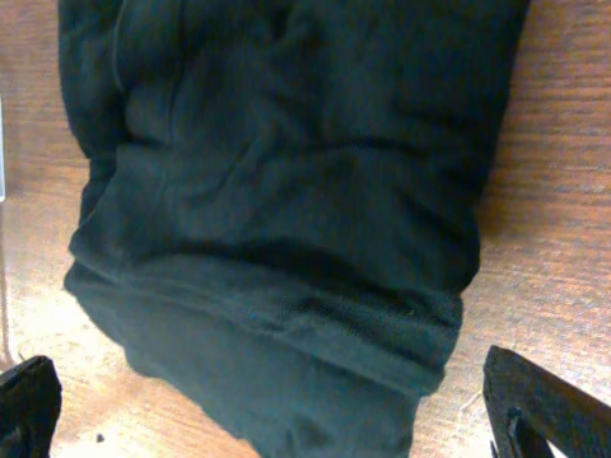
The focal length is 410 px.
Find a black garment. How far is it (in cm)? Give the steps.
Pixel: (285, 121)
Opposite edges: (78, 228), (475, 228)
Size in pixels = 475 - 78 = 397 px
Real size ≈ 13.4 cm
Distance = focal length * real size / size in pixels = 410 * 13.4 / 397 = 13.8 cm
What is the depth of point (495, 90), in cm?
11.1
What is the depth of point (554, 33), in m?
0.113
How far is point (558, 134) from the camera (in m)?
0.116
